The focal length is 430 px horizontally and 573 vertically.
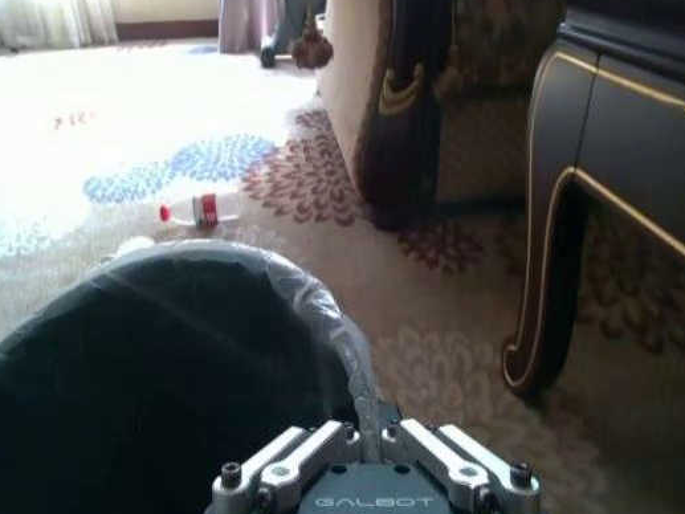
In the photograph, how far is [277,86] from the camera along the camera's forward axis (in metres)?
2.15

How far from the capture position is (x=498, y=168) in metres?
1.11

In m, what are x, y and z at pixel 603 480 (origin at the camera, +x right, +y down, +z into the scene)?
(0.368, 0.236, 0.601)

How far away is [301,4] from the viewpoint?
8.253 feet

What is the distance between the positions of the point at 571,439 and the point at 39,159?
66.46 inches

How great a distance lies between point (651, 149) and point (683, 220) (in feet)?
0.22

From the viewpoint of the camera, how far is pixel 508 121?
1.06 metres

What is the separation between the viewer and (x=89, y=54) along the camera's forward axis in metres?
2.75

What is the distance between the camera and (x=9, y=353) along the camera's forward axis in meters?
0.21

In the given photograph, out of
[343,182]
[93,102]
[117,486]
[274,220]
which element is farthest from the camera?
[93,102]

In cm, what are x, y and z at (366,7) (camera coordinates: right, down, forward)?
(5.7, -44.3, 104.0)

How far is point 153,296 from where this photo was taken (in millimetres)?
223

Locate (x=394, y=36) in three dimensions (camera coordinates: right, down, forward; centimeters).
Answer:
(11.3, -35.8, 95.2)

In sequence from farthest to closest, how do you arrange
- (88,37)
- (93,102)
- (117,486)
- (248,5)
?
(88,37), (248,5), (93,102), (117,486)

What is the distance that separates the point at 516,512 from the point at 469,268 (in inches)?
35.85

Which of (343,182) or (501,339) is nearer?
(501,339)

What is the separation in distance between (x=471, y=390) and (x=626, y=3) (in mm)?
460

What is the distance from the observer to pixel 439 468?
0.423 ft

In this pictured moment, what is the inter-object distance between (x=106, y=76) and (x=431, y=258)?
212.6cm

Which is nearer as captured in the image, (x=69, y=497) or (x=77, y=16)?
(x=69, y=497)

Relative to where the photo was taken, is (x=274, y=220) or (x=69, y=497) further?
(x=274, y=220)

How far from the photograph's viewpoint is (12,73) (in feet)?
7.85

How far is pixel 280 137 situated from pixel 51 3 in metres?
2.32
